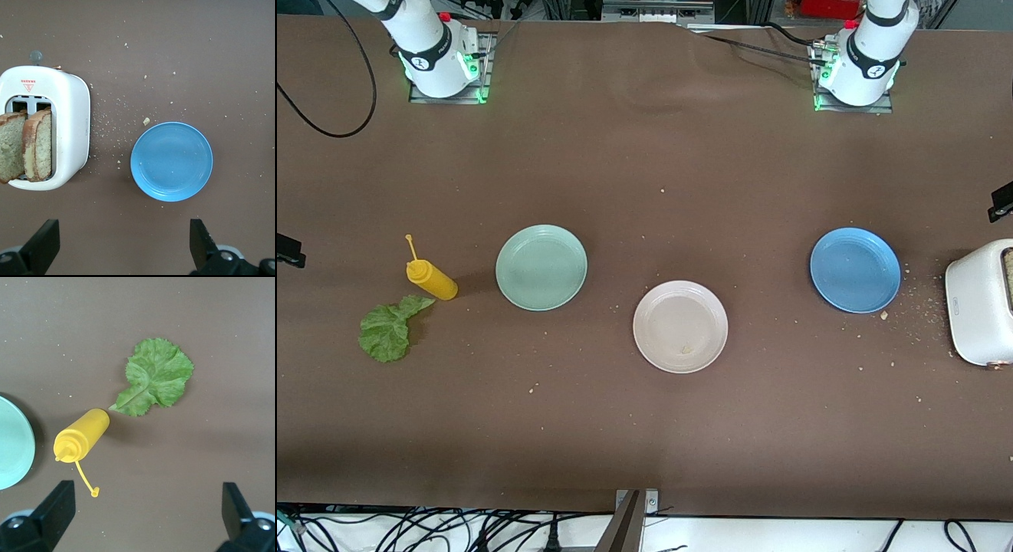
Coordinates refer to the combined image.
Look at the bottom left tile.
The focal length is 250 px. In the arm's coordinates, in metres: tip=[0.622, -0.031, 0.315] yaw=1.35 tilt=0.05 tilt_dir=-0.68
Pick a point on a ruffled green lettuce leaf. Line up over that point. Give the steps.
Ruffled green lettuce leaf: at (154, 375)
Spot straight below the gripper: (163, 402)
Gap right in the picture ≈ -0.016 m
Gap up in the picture ≈ 0.047 m
Picture right, in the arm's axes = (cos(yaw), sin(yaw)) = (cos(1.35), sin(1.35)) = (0.219, 0.976)
Picture up, in the arm's axes = (-sin(yaw), cos(yaw)) = (-0.976, 0.219)
Move = gap right × picture right + gap up × picture up = -0.016 × (0.219, 0.976) + 0.047 × (-0.976, 0.219) = (-0.049, -0.005) m
New position = tip + move = (0.622, -0.031) + (-0.049, -0.005) = (0.573, -0.036) m
Length of the move = √((-0.049)² + (-0.005)²) = 0.049 m
Lined up before moving (within 0.02 m)? 0.049 ≥ 0.02, so no
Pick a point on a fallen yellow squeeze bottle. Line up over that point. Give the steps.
Fallen yellow squeeze bottle: at (81, 435)
Spot straight below the gripper: (163, 402)
Gap right in the picture ≈ -0.110 m
Gap up in the picture ≈ -0.024 m
Picture right, in the arm's axes = (cos(yaw), sin(yaw)) = (cos(1.35), sin(1.35)) = (0.219, 0.976)
Picture up, in the arm's axes = (-sin(yaw), cos(yaw)) = (-0.976, 0.219)
Move = gap right × picture right + gap up × picture up = -0.110 × (0.219, 0.976) + (-0.024) × (-0.976, 0.219) = (-0.001, -0.113) m
New position = tip + move = (0.622, -0.031) + (-0.001, -0.113) = (0.621, -0.144) m
Length of the move = √((-0.001)² + (-0.113)²) = 0.113 m
Lined up before moving (within 0.02 m)? 0.113 ≥ 0.02, so no
